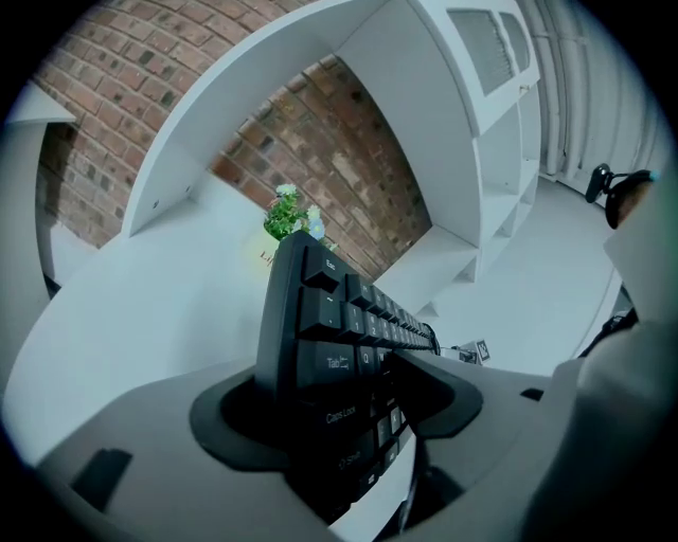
The distance between the lens and the spot at column 200, row 235 is 24.0 centimetres.
Measured from the camera, the spot at column 436, row 304 is 71.5 centimetres away.
The range from the camera to the spot at column 368, row 247 is 67.8 centimetres.
Looking at the spot at column 443, row 329 and the spot at column 375, row 152, the camera sits closer to the spot at column 375, row 152.
The image puts the spot at column 270, row 201 at a depth of 42.9 centimetres.
The scene depth at the spot at column 328, row 187 is 47.0 centimetres.
Taking depth into account, the spot at column 436, row 304 and the spot at column 328, row 187 are 71.9 centimetres apart.
